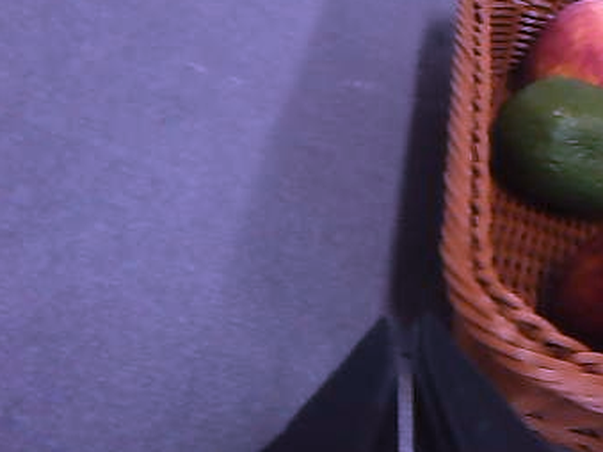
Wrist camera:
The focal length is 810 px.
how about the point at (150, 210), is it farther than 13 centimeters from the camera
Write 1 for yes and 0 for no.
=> 1
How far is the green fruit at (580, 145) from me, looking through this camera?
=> around 32.2 centimeters
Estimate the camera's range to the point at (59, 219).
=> around 27.6 centimeters
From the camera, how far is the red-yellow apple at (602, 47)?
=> around 36.2 centimeters
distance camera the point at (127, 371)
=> around 24.6 centimeters
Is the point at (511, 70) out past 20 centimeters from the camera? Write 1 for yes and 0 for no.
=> 1
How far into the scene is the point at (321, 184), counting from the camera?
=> around 33.2 centimeters
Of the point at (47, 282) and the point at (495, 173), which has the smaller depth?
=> the point at (47, 282)
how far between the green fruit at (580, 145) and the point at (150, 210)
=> around 17.2 centimeters
